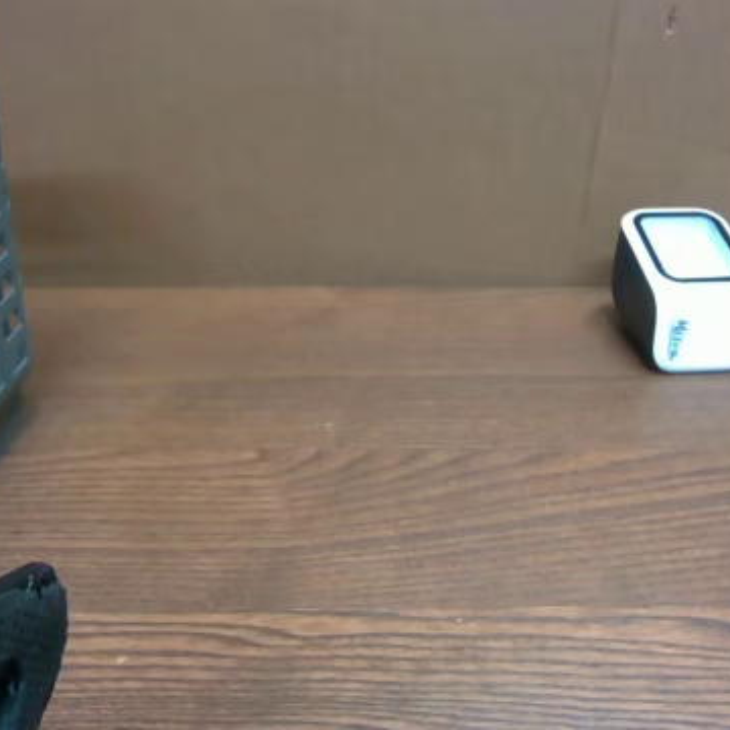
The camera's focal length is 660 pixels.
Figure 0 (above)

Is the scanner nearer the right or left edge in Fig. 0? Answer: Right.
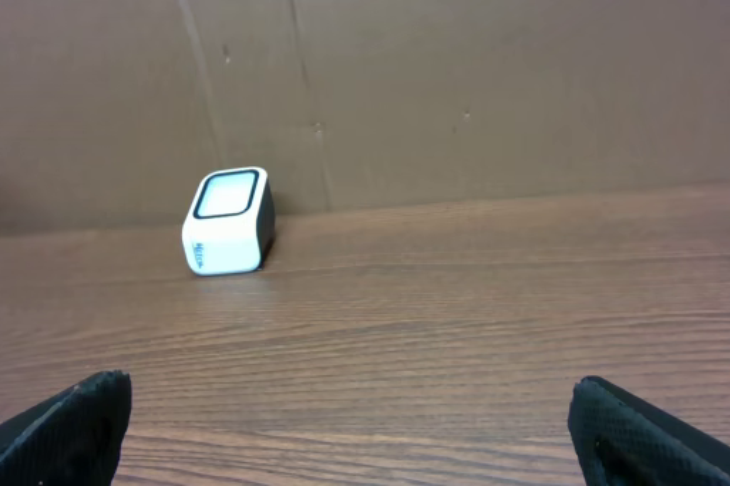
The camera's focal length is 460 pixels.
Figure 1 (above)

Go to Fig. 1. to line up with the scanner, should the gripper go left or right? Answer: Left.
